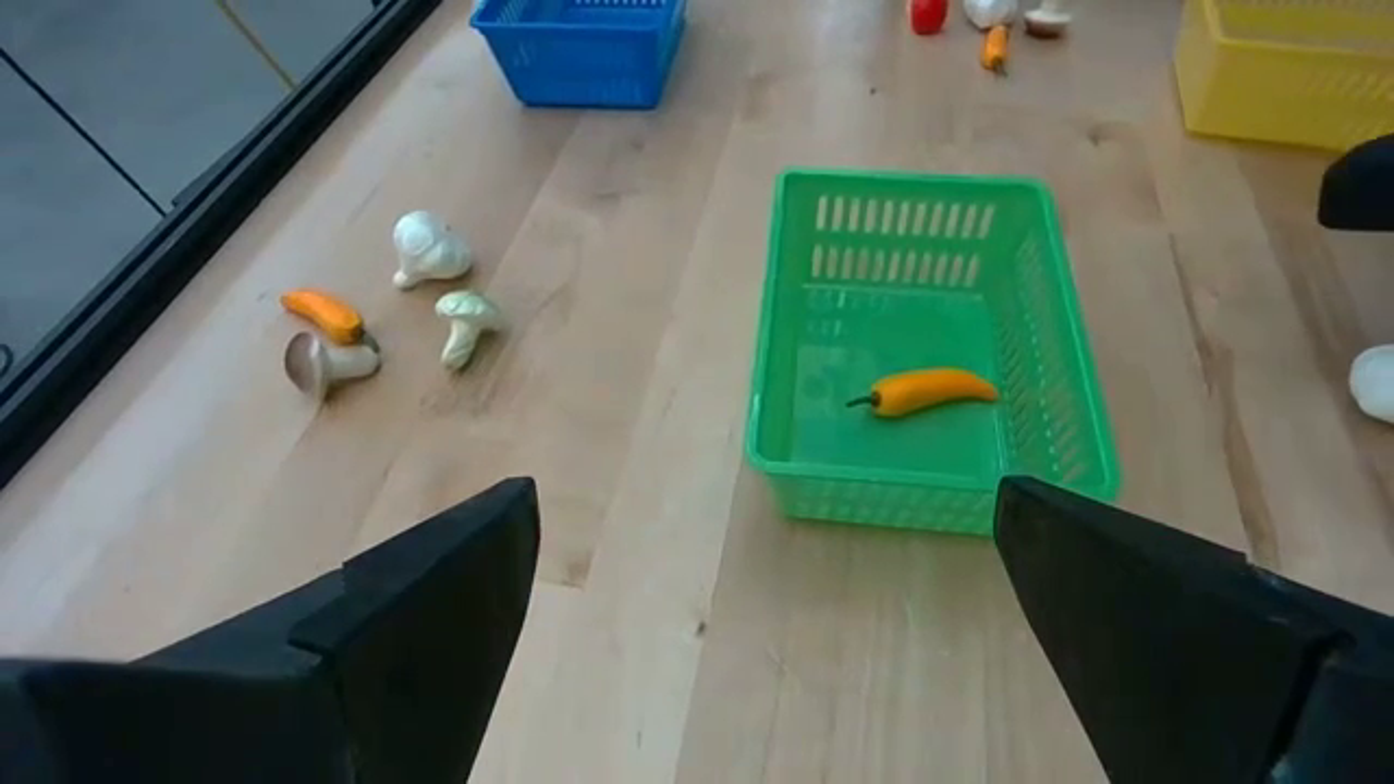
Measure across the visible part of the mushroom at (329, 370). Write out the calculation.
Real span ≈ 2.4 cm
Endpoints: (323, 398), (335, 345)
Apparent span = sqrt((335 - 323)^2 + (398 - 345)^2) = 54 px
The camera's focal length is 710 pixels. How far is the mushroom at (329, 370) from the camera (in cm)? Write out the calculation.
Depth = focal length * real span / apparent span = 710 * 2.4 / 54 = 31.6 cm
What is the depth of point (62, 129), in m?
2.08
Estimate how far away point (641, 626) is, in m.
0.25
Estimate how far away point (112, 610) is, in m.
0.26
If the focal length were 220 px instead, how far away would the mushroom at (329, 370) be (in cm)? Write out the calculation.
Depth = focal length * real span / apparent span = 220 * 2.4 / 54 = 9.8 cm
